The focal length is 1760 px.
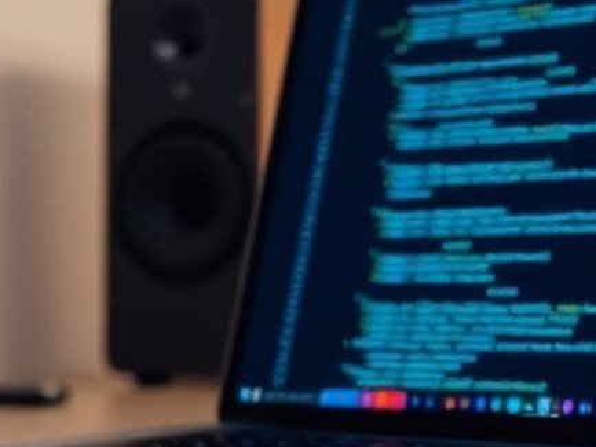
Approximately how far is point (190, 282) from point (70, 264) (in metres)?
0.22

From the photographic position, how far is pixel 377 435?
85 cm

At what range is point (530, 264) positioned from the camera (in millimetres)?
830

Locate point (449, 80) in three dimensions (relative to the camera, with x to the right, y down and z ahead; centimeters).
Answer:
(8, -7, 89)

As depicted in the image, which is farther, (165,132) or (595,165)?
(165,132)

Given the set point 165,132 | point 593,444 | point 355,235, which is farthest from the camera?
point 165,132

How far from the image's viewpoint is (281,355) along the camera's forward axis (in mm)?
922

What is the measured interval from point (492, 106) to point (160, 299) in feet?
2.13

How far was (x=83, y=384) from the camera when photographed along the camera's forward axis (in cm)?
148

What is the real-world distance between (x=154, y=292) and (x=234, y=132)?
0.15 metres

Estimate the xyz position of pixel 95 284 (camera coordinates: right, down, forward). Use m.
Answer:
(-0.19, 0.06, 1.68)

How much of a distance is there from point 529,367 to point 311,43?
0.83ft

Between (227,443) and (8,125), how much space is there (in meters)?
0.84

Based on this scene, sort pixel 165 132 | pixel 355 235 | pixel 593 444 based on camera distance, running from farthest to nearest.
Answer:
pixel 165 132 > pixel 355 235 > pixel 593 444

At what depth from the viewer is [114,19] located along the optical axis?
5.02 ft

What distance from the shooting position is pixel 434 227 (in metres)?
0.88

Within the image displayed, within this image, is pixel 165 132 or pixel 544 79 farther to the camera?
pixel 165 132

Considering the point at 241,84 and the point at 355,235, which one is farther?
the point at 241,84

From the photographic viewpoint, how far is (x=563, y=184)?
0.83 metres

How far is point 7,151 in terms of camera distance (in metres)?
1.60

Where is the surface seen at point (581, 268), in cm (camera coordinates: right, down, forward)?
(13, 2, 81)

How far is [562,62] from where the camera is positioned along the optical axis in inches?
33.1

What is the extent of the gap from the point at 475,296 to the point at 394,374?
6 centimetres
